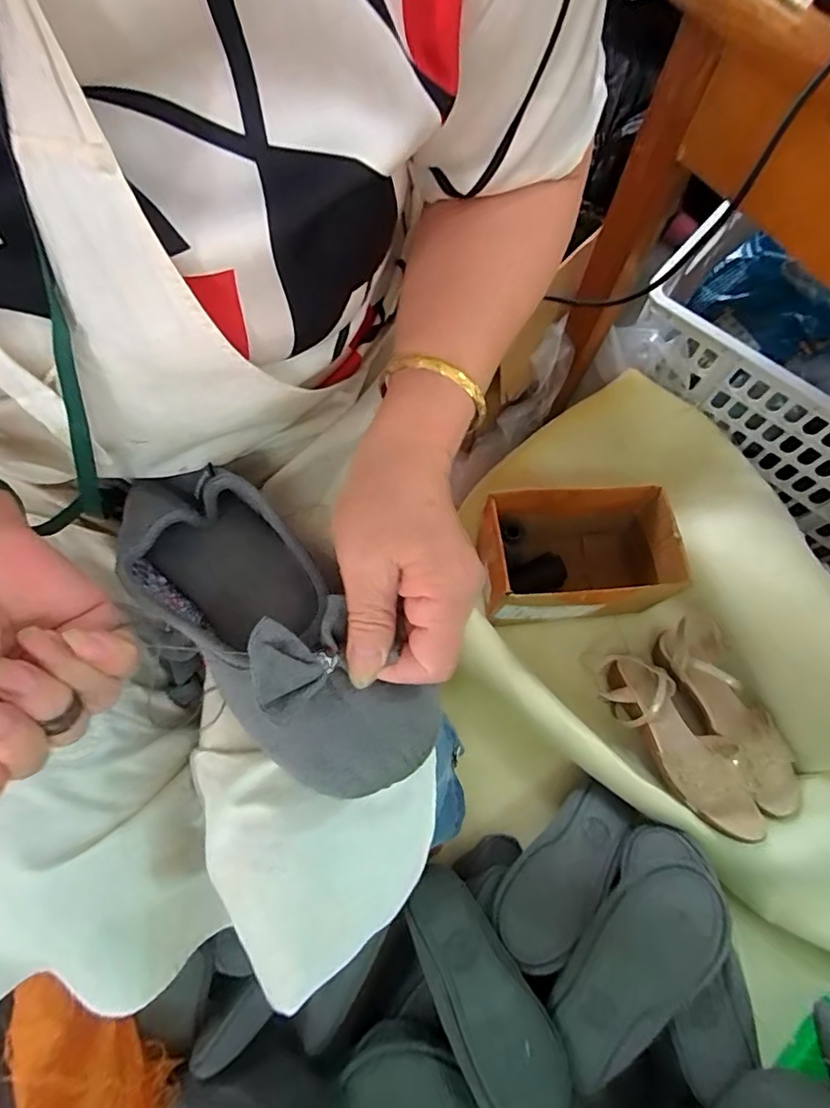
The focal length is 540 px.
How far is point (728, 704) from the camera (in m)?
0.659
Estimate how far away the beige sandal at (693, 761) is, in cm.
67.6
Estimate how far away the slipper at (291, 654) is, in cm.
29.3
